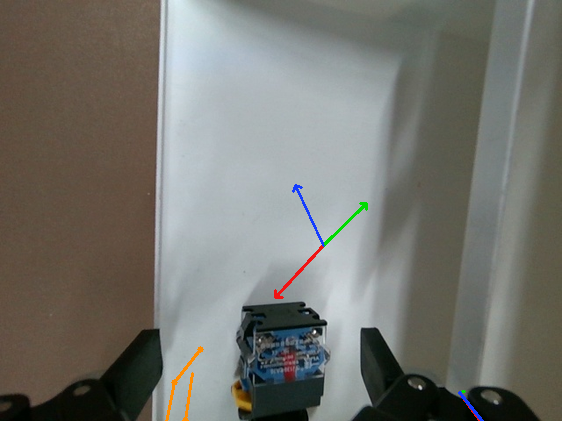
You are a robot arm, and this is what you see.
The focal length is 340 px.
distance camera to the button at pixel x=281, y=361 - 14.5 cm
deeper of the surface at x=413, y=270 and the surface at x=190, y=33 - The surface at x=413, y=270
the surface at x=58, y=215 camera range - 20.5 cm
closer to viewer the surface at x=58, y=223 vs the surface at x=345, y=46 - The surface at x=345, y=46
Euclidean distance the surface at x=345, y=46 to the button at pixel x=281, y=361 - 14.8 cm
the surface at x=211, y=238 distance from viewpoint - 15.5 cm
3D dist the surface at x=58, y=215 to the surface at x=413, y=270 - 21.4 cm
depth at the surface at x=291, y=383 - 14.6 cm
